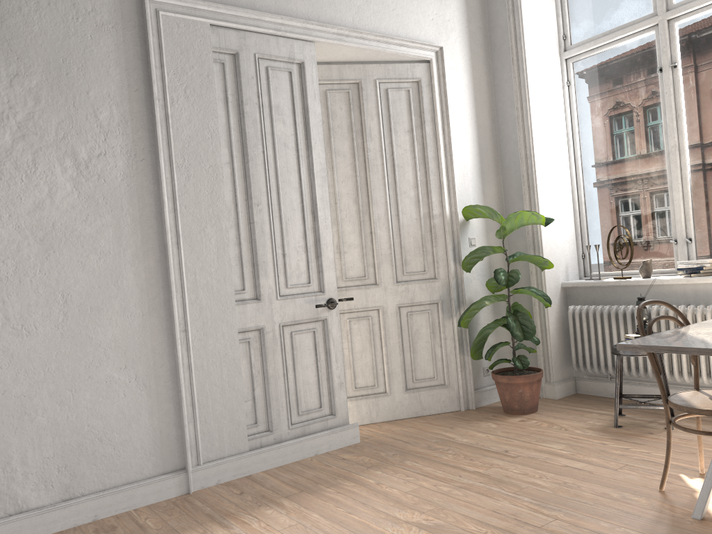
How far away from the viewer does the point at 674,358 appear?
4334mm

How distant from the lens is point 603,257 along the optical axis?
17.0ft

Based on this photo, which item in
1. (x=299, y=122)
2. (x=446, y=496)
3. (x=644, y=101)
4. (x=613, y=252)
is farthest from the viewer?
(x=613, y=252)

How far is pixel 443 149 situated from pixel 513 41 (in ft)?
3.66

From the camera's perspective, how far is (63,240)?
3.29 meters

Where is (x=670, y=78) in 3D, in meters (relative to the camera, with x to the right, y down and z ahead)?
(2.33, -1.43, 4.57)

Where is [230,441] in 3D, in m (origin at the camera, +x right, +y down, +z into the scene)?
(-0.77, 1.04, 3.79)

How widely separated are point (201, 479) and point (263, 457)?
0.41 metres

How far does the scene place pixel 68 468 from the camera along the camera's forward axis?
325 cm

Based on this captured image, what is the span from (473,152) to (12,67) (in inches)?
133

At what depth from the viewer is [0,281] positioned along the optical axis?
122 inches

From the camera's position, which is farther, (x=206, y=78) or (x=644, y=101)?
(x=644, y=101)

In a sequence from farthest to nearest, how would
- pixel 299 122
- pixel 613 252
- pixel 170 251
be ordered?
1. pixel 613 252
2. pixel 299 122
3. pixel 170 251

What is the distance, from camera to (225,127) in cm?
391

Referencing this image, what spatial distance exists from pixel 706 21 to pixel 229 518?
14.9 feet

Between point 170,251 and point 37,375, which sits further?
point 170,251

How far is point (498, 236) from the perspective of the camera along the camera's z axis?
15.7 feet

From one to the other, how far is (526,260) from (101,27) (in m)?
3.34

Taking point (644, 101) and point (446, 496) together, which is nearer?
point (446, 496)

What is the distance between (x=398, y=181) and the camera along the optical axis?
192 inches

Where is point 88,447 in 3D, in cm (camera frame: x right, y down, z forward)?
(-144, 94, 332)

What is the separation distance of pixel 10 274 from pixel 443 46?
355 cm

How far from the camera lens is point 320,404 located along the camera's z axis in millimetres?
4226
